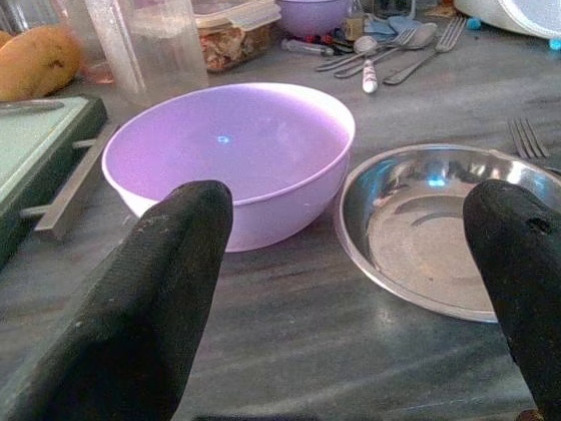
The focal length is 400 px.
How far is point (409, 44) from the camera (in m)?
0.522
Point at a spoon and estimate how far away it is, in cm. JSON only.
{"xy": [419, 40], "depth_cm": 52.8}
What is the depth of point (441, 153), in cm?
26.3
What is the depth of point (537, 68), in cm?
45.4
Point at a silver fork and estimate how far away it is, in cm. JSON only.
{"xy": [453, 30], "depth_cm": 57.8}
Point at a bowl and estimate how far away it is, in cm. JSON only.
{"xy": [274, 140], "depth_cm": 27.8}
